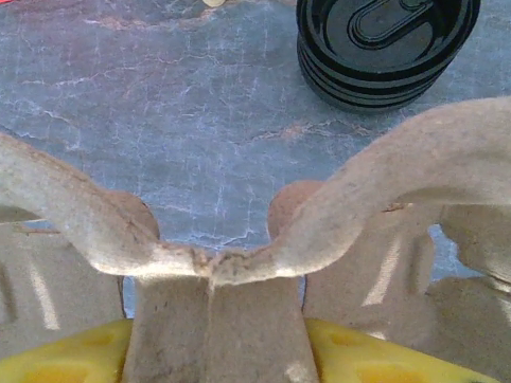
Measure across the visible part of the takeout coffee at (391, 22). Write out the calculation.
Actual span ≈ 8.8 cm
Edge pixels: (297, 22), (476, 22)
Span in pixels = 476 - 297 = 179 px
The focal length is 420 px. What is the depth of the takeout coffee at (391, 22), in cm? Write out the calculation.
Depth = focal length · actual span / span in pixels = 420 · 8.8 / 179 = 20.6 cm
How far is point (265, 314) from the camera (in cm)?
6.8
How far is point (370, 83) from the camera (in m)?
0.214
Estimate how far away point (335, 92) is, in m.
0.240
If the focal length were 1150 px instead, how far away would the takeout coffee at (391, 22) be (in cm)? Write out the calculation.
Depth = focal length · actual span / span in pixels = 1150 · 8.8 / 179 = 56.5 cm
